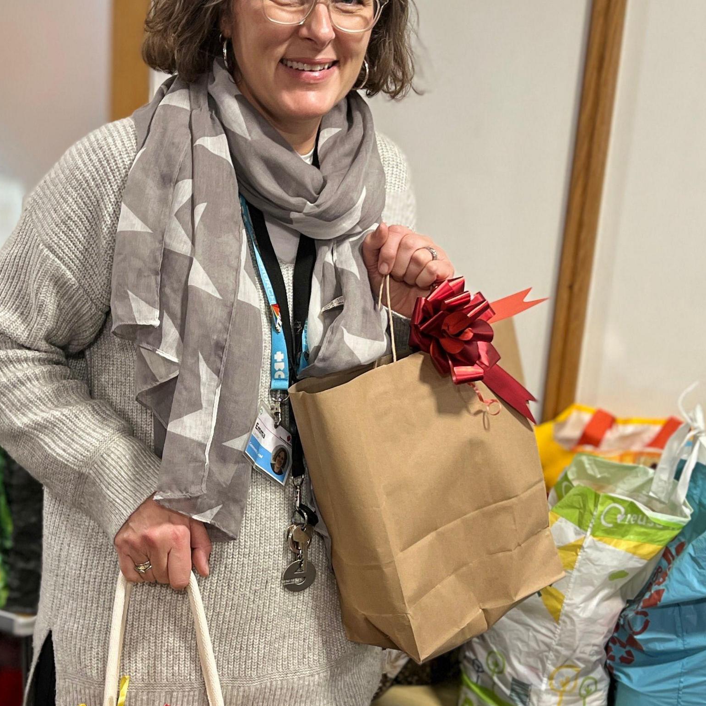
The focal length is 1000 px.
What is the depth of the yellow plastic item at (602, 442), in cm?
179.0
